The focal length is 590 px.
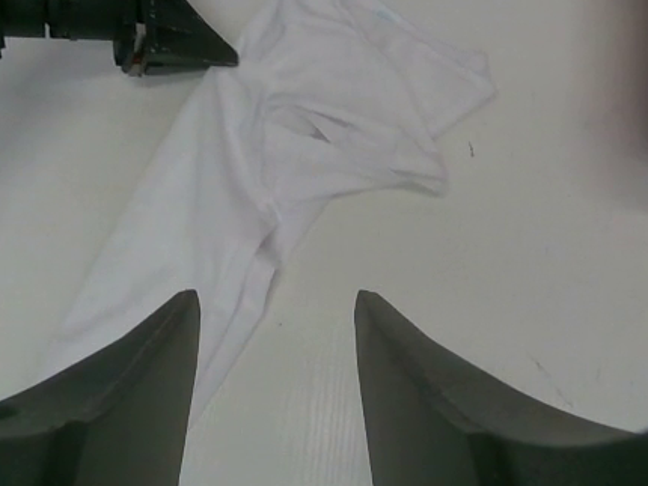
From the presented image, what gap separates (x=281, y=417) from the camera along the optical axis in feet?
1.410

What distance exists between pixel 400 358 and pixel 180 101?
0.468 metres

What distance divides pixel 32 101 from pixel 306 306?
1.125 ft

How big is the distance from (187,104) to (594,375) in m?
0.387

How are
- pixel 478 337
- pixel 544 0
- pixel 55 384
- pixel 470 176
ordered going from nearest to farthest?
pixel 55 384
pixel 478 337
pixel 470 176
pixel 544 0

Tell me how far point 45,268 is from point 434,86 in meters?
0.365

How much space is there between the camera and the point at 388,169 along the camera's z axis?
47.4cm

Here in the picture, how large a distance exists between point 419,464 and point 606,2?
51.7cm

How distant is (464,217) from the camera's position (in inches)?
17.91

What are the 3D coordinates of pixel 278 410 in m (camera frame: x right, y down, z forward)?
(-0.034, 0.123, 0.431)

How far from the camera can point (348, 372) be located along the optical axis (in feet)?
1.419

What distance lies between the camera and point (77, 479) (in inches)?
2.43

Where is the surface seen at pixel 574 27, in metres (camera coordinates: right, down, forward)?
(0.203, -0.175, 0.492)

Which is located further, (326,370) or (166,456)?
(326,370)

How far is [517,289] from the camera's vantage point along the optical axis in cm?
43.4

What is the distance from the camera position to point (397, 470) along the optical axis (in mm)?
100

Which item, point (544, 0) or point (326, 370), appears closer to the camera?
point (326, 370)

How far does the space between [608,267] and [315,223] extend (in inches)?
8.41

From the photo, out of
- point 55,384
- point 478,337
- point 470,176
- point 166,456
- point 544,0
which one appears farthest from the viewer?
point 544,0

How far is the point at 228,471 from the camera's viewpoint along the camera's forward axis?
0.423 meters

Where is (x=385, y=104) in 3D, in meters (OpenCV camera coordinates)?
(0.050, -0.115, 0.493)

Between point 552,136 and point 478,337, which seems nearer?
point 478,337

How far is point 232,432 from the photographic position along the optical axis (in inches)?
16.93
